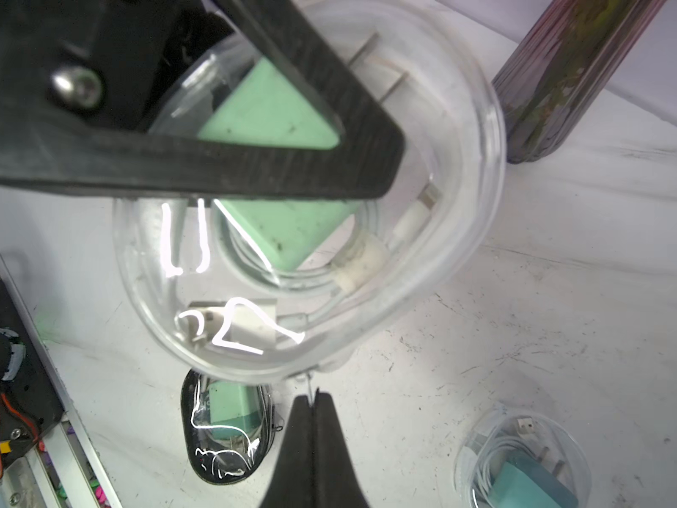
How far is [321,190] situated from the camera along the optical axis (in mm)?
63

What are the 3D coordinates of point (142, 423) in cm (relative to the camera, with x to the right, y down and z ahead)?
(-20.1, 16.1, 27.4)

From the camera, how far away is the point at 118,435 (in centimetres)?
27.0

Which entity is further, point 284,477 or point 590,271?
point 590,271

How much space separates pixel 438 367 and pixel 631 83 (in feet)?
1.441

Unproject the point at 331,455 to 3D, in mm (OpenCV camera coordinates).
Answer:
(-2, 45, 69)

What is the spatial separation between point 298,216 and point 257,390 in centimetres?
24.1

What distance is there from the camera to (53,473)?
10.28 inches

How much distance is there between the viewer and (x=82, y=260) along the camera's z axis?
0.327 m

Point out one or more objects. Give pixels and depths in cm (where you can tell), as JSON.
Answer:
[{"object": "mint-green charger", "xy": [287, 229], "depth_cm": 7.0}, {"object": "clear oval case", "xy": [415, 263]}, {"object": "coiled white cable", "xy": [356, 263]}]

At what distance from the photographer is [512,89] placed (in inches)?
12.30

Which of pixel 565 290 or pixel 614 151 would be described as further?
pixel 614 151

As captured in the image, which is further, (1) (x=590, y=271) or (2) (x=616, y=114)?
(2) (x=616, y=114)

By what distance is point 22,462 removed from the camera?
261 millimetres

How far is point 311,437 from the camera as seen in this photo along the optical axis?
0.075 metres

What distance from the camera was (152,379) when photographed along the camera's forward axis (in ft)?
0.941

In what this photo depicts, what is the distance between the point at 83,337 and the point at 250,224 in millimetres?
369
